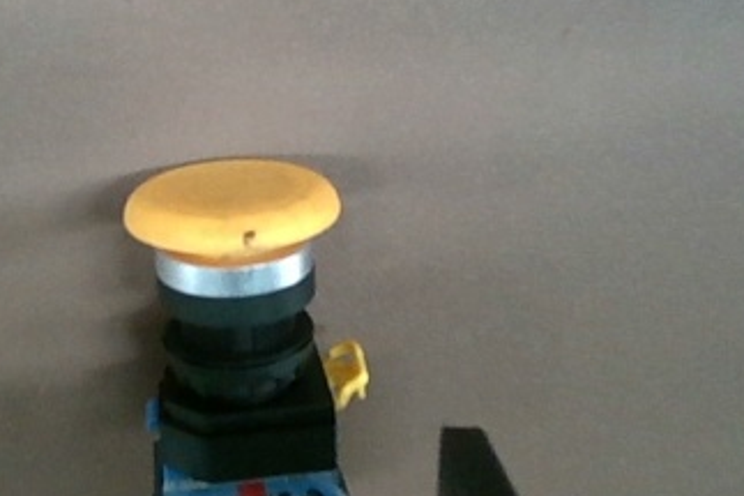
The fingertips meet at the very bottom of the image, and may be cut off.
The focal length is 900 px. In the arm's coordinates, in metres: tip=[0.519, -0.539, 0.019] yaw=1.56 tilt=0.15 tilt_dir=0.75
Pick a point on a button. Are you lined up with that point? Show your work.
Button: pixel (236, 347)
Where the gripper would land: (209, 486)
Error right in the picture ~ 0.006 m
Error up in the picture ~ 0.026 m
Picture right, in the arm's axes = (cos(yaw), sin(yaw)) = (cos(1.56), sin(1.56)) = (0.011, 1.000)
Picture up, in the arm's axes = (-sin(yaw), cos(yaw)) = (-1.000, 0.011)
Move = error right * picture right + error up * picture up = 0.006 * (0.011, 1.000) + 0.026 * (-1.000, 0.011) = (-0.026, 0.006) m
Goal = tip + move = (0.519, -0.539) + (-0.026, 0.006) = (0.493, -0.533) m
Length of the move = sqrt((-0.026)**2 + 0.006**2) = 0.027 m
Lined up (within 0.02 m)? 0.027 >= 0.02, so no
